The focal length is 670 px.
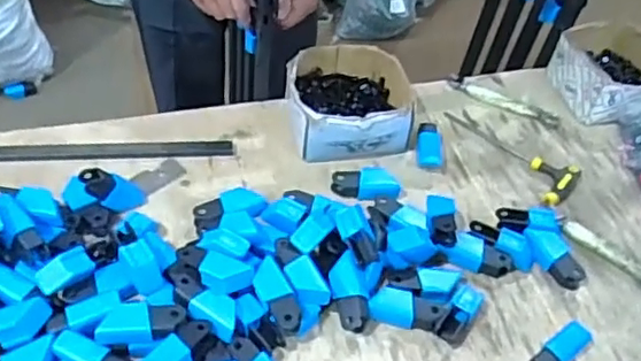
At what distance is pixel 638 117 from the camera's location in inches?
41.54

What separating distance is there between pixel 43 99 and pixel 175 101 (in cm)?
89.4

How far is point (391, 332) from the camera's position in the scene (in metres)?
0.731

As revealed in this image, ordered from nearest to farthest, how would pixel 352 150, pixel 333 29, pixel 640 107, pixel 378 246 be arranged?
pixel 378 246
pixel 352 150
pixel 640 107
pixel 333 29

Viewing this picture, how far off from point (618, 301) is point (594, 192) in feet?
0.624

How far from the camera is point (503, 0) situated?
1.280 meters

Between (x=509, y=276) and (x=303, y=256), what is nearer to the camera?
(x=303, y=256)

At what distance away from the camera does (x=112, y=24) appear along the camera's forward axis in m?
2.291

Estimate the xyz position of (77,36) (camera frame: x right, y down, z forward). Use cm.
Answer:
(-83.6, -49.6, 229.6)

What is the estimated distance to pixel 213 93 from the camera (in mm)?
1401

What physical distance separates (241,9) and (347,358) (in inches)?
18.75

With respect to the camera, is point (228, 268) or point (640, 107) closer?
point (228, 268)

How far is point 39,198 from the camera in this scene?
2.472 ft

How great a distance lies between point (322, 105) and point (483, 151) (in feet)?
0.785

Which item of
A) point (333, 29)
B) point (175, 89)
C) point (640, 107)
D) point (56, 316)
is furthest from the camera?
point (333, 29)

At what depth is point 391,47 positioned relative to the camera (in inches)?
109.11

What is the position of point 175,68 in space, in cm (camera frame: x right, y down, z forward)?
(-29.4, -22.6, 134.9)

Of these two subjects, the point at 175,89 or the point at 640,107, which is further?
the point at 175,89

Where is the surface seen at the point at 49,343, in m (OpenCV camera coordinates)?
(-0.268, 0.161, 0.660)

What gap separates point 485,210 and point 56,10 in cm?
208.8

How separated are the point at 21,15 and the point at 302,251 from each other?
1655mm

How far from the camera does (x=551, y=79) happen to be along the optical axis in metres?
1.101

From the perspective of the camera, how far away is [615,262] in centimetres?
82.7
